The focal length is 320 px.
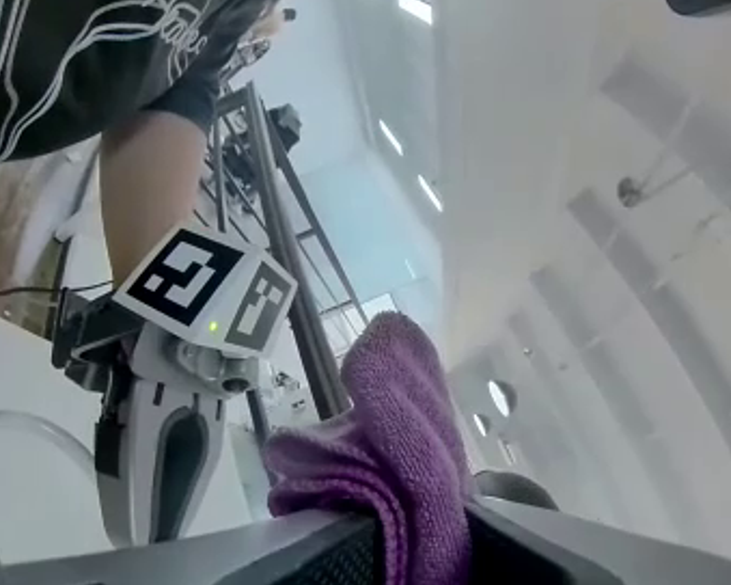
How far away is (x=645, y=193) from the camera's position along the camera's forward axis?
5.448ft

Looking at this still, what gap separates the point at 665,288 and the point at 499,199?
2.025 metres

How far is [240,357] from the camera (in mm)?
209

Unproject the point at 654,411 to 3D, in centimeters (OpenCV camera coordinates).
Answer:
(354.6, 139.3, 287.2)

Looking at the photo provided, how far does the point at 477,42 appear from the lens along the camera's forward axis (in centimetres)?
195.3

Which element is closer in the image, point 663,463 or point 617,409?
point 663,463

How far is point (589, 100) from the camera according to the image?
7.820 feet

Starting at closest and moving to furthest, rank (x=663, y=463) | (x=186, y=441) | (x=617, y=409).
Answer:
1. (x=186, y=441)
2. (x=663, y=463)
3. (x=617, y=409)

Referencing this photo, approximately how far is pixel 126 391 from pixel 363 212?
7.199 m

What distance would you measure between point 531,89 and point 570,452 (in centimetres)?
604.2

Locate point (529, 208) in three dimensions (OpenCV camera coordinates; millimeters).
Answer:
(1938, -1070, 3605)

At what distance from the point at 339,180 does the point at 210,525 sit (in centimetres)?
763.5

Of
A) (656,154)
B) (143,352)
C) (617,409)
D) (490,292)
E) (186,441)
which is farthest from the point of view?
(490,292)

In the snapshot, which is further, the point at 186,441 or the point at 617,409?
the point at 617,409

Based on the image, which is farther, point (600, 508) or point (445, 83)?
point (600, 508)

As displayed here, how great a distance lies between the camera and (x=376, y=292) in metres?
6.424

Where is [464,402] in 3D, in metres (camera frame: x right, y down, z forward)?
(2.257, 2.532, 6.953)

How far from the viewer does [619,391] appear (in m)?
3.487

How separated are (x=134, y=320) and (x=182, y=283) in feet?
0.109

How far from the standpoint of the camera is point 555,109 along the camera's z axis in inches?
97.21

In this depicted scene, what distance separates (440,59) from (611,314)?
344.7cm

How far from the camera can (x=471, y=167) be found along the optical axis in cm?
296.3

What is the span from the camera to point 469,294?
5.165 meters
